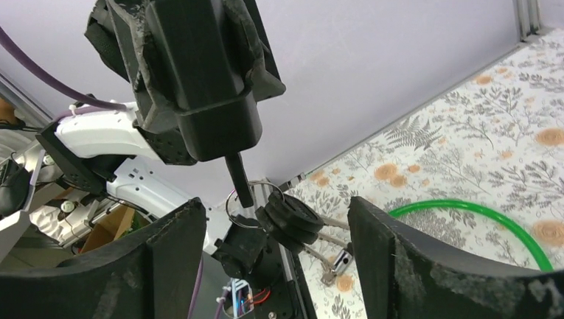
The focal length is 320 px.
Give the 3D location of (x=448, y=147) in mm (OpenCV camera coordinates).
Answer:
(314, -22, 602)

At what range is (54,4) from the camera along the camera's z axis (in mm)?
573

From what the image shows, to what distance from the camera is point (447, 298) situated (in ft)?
0.204

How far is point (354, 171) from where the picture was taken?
0.692 m

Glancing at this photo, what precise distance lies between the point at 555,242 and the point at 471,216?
0.101 m

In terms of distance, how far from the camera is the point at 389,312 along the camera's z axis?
0.094 m

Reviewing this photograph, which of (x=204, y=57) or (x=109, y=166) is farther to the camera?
(x=109, y=166)

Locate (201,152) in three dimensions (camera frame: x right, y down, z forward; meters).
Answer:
(-0.025, -0.002, 0.098)

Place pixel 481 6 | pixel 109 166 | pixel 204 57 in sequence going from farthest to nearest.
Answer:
pixel 481 6 > pixel 109 166 > pixel 204 57

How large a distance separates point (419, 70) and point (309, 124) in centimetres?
29.5

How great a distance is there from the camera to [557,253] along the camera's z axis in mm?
388

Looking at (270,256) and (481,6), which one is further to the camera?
(481,6)

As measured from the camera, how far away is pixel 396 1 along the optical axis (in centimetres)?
68.6

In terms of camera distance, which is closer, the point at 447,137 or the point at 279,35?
the point at 447,137

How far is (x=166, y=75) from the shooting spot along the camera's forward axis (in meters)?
0.094

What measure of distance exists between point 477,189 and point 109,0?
54.6 centimetres

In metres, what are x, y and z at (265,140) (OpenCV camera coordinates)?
(-0.041, -0.048, 0.799)

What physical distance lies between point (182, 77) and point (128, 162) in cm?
42.7

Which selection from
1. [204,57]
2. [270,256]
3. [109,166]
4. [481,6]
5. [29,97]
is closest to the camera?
[204,57]

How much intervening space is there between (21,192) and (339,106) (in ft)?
2.263

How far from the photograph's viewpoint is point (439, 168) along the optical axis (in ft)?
1.895

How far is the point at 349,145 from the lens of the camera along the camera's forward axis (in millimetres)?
834

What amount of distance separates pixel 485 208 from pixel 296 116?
446 mm
